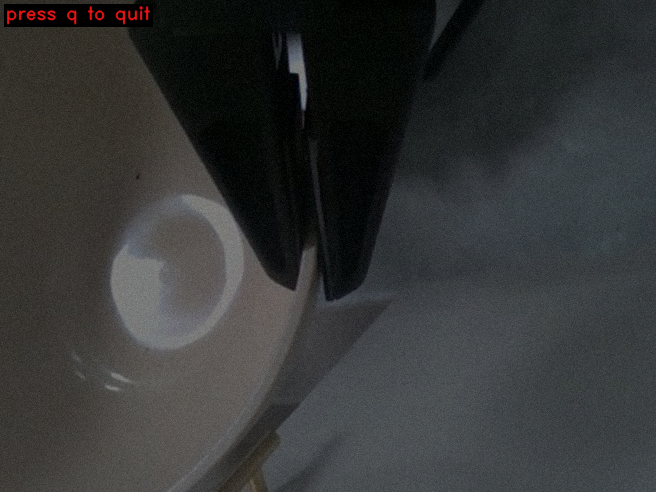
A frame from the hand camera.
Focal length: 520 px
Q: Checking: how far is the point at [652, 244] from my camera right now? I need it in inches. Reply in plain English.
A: The point at [652, 244] sits 27.8 in from the camera.
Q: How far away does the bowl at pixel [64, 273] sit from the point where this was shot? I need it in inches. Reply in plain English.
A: The range from the camera to the bowl at pixel [64, 273] is 7.5 in.
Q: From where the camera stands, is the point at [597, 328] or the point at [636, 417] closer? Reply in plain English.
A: In this photo, of the point at [597, 328] and the point at [636, 417], the one closer to the camera is the point at [636, 417].
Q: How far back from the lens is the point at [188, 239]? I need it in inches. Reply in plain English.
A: Seen from the camera, the point at [188, 239] lies at a depth of 7.4 in.
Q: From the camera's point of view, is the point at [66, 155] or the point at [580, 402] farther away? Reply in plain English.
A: Ranking the point at [580, 402] and the point at [66, 155] by depth, the farther comes out as the point at [580, 402].
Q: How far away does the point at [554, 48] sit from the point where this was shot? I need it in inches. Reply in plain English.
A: The distance between the lens and the point at [554, 48] is 28.7 in.
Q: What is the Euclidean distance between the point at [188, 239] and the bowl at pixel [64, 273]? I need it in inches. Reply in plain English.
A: The direct distance between the point at [188, 239] and the bowl at pixel [64, 273] works out to 1.8 in.
